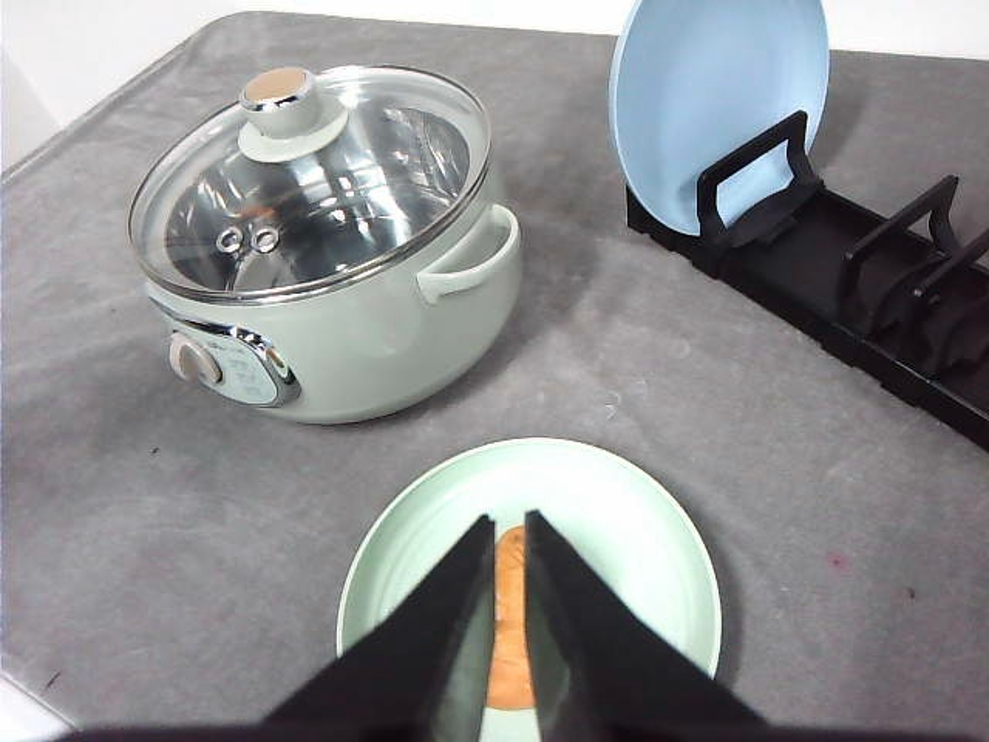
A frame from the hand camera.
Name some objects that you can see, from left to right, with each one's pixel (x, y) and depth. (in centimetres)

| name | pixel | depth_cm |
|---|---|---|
| light green electric pot | [224, 241] | 51.0 |
| glass pot lid | [260, 215] | 52.8 |
| light green plate | [618, 518] | 40.4 |
| light blue plate | [693, 82] | 50.3 |
| black dish rack | [898, 299] | 45.8 |

